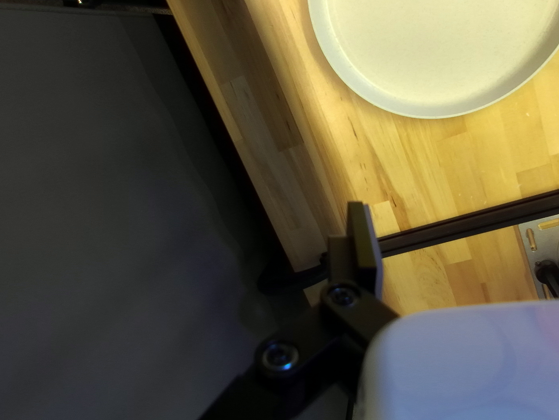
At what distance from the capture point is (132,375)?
39.5cm

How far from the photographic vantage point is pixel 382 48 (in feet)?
1.39

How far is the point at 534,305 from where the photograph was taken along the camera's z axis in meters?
0.07

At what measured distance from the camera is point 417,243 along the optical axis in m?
0.49

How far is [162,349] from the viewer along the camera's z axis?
0.43 meters

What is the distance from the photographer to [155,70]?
58.7cm

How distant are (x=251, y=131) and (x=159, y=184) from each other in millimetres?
131

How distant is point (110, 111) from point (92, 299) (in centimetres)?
22.0

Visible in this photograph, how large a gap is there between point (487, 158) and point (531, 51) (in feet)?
0.36

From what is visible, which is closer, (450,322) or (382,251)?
(450,322)

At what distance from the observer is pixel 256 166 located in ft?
1.71

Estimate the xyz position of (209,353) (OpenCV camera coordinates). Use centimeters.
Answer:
(-8.1, 16.8, 49.1)

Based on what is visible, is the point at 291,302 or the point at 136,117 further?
the point at 291,302

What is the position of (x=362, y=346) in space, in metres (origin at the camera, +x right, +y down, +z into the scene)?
(0.019, 0.031, 0.091)

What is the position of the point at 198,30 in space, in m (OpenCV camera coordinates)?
(-0.089, -0.199, 0.475)

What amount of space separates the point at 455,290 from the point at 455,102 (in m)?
0.23

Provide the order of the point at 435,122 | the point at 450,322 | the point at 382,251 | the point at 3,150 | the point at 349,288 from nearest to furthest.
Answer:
the point at 450,322, the point at 349,288, the point at 3,150, the point at 435,122, the point at 382,251

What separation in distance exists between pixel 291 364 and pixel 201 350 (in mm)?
419

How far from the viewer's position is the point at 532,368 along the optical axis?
63 millimetres

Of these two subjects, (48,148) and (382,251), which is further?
(382,251)

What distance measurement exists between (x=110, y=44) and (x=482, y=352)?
22.38 inches

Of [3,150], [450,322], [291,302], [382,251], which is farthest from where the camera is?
[291,302]

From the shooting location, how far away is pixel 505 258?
0.47m
